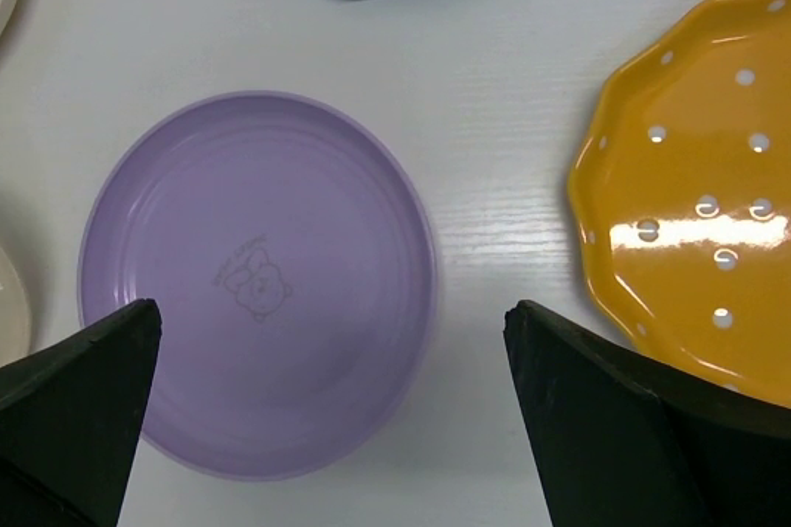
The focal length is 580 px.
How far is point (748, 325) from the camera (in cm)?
25.0
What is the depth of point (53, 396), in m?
0.093
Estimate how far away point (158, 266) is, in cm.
33.0
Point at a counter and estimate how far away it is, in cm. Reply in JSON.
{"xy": [493, 61], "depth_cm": 29.6}
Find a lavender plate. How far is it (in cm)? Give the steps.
Location: (257, 279)
Edges: (173, 115), (353, 449)
Span in pixels = sqrt((353 - 173)**2 + (449 - 115)**2) = 379 px
Physical span ~ 19.8 cm
Distance = focal length * physical span / span in pixels = 580 * 19.8 / 379 = 30.3 cm
